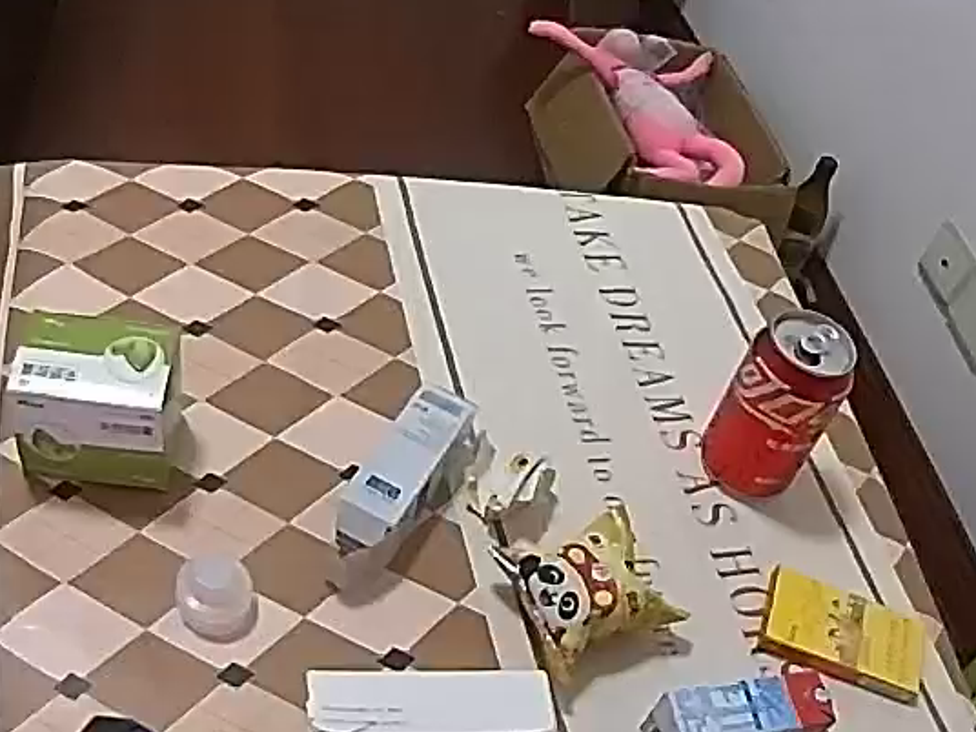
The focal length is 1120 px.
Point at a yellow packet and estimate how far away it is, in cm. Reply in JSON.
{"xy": [842, 634], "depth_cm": 63.9}
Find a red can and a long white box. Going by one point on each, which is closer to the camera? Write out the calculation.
Red can: at (778, 412), depth ≈ 65.0 cm
Long white box: at (432, 721), depth ≈ 48.9 cm
Depths: 48.9 < 65.0
Closer: long white box
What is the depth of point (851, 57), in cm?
149.9
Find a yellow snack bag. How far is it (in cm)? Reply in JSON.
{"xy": [596, 594], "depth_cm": 56.8}
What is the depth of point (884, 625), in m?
0.655
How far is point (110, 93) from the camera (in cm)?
148.9
